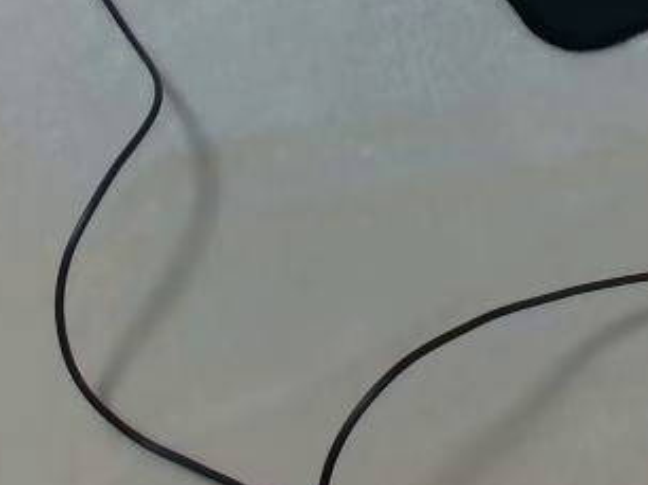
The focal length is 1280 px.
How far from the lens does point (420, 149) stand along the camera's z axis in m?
0.396

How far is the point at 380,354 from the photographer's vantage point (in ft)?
1.194

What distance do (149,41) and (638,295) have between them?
0.175 meters

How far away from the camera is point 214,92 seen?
1.341ft

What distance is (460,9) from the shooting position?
42.2 centimetres

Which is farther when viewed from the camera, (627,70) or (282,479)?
(627,70)

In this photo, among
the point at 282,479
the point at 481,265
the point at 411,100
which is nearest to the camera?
the point at 282,479

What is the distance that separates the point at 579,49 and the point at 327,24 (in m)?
0.083

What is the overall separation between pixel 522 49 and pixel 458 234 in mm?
72

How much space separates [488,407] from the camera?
35.5 centimetres

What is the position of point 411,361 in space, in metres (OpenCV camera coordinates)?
(0.025, 0.033, 0.362)

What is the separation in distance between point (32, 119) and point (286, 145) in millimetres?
80

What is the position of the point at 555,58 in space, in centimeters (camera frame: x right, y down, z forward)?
(7.5, -5.9, 41.1)

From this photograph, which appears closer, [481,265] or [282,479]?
[282,479]

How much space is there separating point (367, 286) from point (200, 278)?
0.160ft

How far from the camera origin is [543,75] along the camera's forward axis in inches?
16.07

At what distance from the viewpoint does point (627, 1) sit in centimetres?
42.1

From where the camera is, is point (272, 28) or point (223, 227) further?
point (272, 28)

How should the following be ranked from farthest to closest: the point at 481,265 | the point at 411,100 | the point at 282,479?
the point at 411,100 → the point at 481,265 → the point at 282,479

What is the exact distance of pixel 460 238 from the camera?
38.1cm

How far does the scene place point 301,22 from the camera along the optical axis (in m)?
0.421

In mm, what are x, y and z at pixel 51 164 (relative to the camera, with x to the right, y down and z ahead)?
(-83, -24, 397)

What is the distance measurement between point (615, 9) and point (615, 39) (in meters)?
0.012
